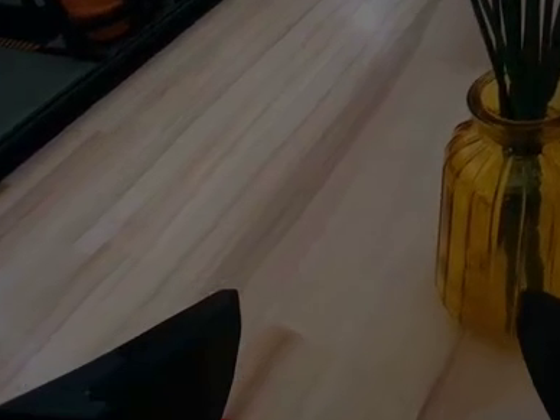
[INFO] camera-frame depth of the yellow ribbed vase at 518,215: 6 in
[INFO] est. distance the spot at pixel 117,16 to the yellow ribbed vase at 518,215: 111 in
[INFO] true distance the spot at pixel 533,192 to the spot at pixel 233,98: 12 in
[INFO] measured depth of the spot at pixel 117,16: 103 in
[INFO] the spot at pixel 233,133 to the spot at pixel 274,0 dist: 9 in
